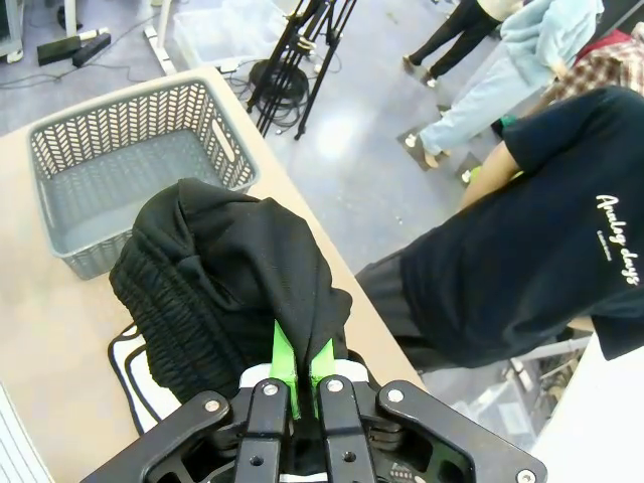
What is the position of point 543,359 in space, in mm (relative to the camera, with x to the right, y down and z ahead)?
(1438, 720, 2004)

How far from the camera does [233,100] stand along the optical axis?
2.313 feet

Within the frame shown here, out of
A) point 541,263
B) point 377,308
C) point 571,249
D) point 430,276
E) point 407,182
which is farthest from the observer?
point 407,182

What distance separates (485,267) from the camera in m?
0.612

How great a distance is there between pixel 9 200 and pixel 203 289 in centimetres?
58.0

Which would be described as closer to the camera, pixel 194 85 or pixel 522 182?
pixel 194 85

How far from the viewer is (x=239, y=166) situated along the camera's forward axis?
53.7 centimetres

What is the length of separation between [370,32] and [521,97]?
163.4 centimetres

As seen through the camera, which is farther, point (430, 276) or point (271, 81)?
point (271, 81)

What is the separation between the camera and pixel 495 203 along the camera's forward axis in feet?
1.990

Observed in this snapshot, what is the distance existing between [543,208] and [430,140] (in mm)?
1727

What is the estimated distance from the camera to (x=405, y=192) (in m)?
2.058

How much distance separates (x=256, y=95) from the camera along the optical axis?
171.5 cm

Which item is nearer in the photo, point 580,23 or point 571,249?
point 571,249

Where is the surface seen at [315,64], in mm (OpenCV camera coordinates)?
(-47, -1215, 2212)

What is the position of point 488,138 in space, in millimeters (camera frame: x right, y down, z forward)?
(1366, -911, 2713)

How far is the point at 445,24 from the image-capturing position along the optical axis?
2359mm

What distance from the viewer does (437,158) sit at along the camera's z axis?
7.560 ft

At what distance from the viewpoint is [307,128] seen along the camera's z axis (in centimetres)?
195.5

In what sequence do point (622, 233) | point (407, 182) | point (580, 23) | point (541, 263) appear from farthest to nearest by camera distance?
point (407, 182)
point (580, 23)
point (541, 263)
point (622, 233)

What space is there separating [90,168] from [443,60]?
2780mm

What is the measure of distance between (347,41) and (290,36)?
1380 mm

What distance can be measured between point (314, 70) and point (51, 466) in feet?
7.748
